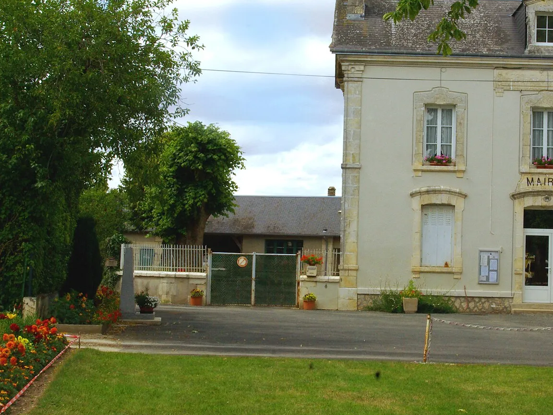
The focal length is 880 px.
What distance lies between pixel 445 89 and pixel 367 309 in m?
6.61

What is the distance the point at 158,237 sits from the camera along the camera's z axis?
136 ft

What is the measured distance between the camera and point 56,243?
56.0ft

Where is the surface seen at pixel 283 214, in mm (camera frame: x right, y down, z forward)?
(380, 338, 43214)

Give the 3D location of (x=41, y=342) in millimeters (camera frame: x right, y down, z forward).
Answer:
(-3040, 1747, 11813)

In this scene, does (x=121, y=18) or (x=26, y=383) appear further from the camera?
(x=121, y=18)

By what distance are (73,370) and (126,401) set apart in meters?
2.09

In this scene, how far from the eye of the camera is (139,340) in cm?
1559

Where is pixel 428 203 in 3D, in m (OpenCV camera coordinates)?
(4.30, -0.10, 24.74)

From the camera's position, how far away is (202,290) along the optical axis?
28166mm

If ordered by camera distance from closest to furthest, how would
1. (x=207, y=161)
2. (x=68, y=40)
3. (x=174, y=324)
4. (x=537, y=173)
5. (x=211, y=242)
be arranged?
1. (x=68, y=40)
2. (x=174, y=324)
3. (x=537, y=173)
4. (x=207, y=161)
5. (x=211, y=242)

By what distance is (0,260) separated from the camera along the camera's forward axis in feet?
51.1

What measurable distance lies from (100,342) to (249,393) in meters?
5.80

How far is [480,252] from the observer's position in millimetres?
24575

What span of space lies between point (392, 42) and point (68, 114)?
12533 millimetres

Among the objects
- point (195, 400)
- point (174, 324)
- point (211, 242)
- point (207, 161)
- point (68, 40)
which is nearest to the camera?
point (195, 400)

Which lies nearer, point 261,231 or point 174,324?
point 174,324

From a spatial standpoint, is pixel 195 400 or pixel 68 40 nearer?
pixel 195 400

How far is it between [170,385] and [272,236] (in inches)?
1246

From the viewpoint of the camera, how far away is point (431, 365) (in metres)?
12.4

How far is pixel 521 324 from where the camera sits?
69.0ft

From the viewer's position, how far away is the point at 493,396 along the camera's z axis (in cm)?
975

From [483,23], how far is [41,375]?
63.2 ft
